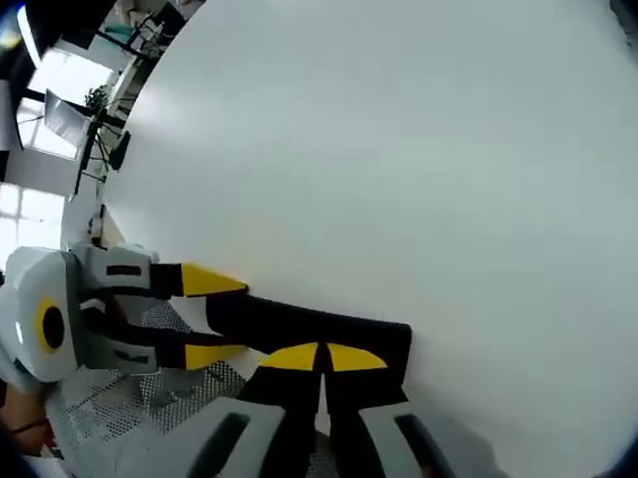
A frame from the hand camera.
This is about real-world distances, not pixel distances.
How much distance lies between the point at column 262, row 63 and the point at column 398, row 90, point to point? Use a full sentence.
Answer: The distance from the point at column 262, row 63 to the point at column 398, row 90 is 6.6 in.
How much distance lies between the point at column 383, row 76 and the point at column 435, row 96, point to point? Use a full sentence.
Answer: The distance from the point at column 383, row 76 to the point at column 435, row 96 is 1.7 in.
How much distance lies between the point at column 335, row 82 and the point at column 136, row 110, point to point? Use a full sentence.
Answer: The distance from the point at column 335, row 82 to the point at column 136, row 110 is 23.7 in.
How far back from the lens is the point at column 488, row 128? Use a full sentence.
Answer: Looking through the camera, the point at column 488, row 128 is about 4.2 in away.
how far away is the point at column 335, row 82 from the camera in this shot
Use a full sentence.
Answer: From the viewpoint of this photo, the point at column 335, row 82 is 6.4 in away.
depth of the point at column 383, row 76
Use a full sentence.
Answer: The depth of the point at column 383, row 76 is 5.7 in.
Identify the one closer to the camera: the point at column 262, row 63 or the point at column 398, row 90. Use a full sentence.
Answer: Comparing the point at column 262, row 63 with the point at column 398, row 90, the nearer to the camera is the point at column 398, row 90.
From where the camera sits, does the point at column 136, row 110 lie nearer than the point at column 435, row 96? Answer yes or no.
Answer: No
